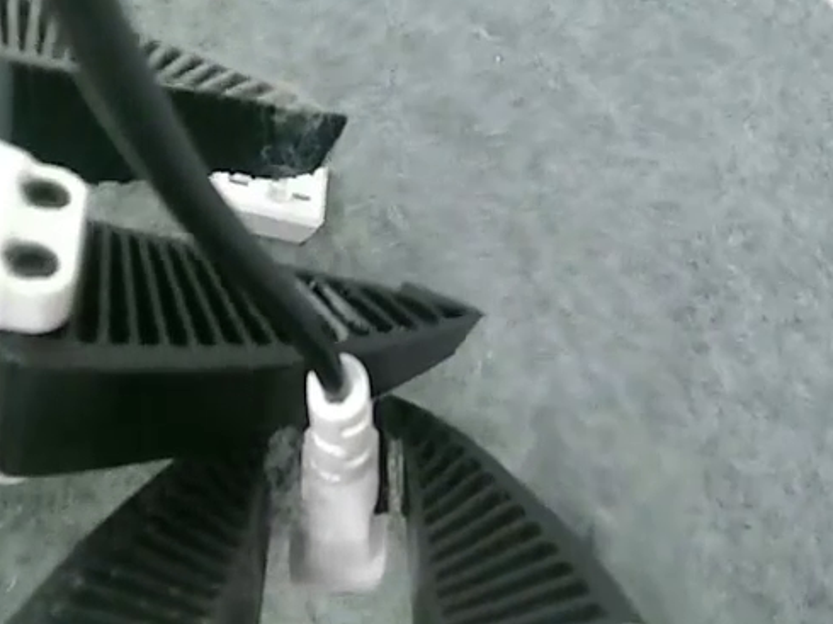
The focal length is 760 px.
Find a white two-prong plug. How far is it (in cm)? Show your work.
Pixel: (337, 519)
Edges: (301, 472), (379, 472)
Size in the image = 379 - 301 = 78 px
Physical size ~ 1.2 cm
Distance from the camera = focal length * physical size / size in the image = 760 * 1.2 / 78 = 11.7 cm
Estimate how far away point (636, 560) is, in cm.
27.6
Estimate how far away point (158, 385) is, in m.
0.091
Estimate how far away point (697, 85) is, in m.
0.347
